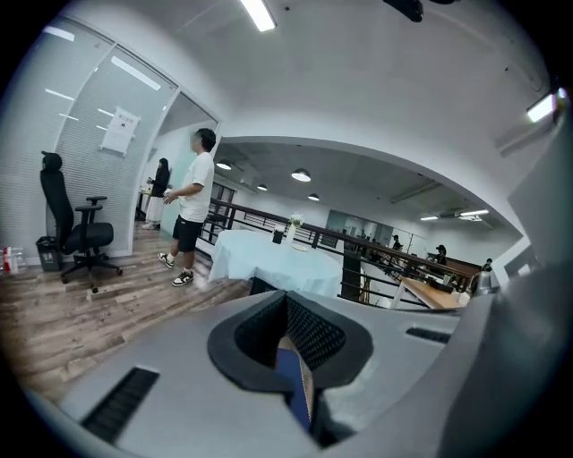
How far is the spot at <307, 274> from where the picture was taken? 0.67 m
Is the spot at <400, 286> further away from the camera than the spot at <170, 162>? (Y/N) N
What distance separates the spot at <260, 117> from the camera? 1.87 m
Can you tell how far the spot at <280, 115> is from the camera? 1.78 m
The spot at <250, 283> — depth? 1.75 m
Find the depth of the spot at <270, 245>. 1.06 m
